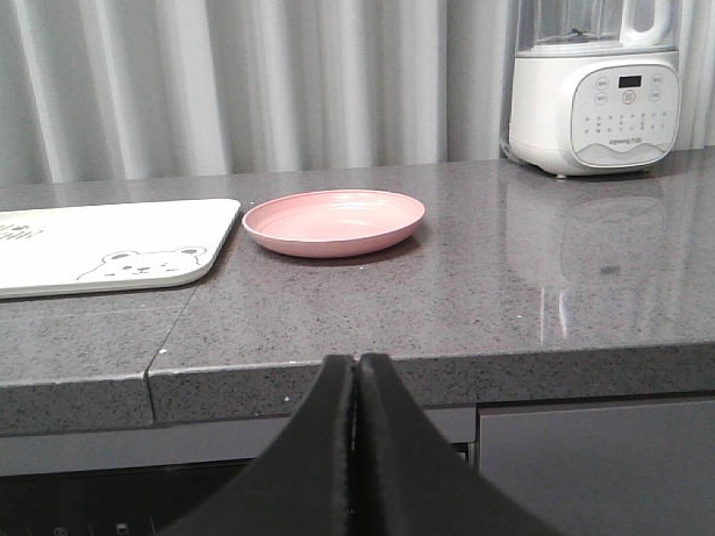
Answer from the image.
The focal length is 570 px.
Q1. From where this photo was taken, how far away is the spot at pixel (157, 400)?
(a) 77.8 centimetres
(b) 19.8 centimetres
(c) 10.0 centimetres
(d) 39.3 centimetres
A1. (d) 39.3 centimetres

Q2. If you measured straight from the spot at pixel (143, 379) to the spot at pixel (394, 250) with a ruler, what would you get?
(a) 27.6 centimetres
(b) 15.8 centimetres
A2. (a) 27.6 centimetres

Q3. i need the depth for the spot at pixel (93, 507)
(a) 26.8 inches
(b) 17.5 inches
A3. (b) 17.5 inches

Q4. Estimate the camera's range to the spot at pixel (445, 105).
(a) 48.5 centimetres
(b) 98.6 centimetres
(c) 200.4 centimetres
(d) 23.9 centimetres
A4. (b) 98.6 centimetres

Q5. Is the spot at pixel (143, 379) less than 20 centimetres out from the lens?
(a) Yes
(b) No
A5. (b) No

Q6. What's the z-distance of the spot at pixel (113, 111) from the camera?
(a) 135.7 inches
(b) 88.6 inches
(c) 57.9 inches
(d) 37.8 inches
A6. (d) 37.8 inches

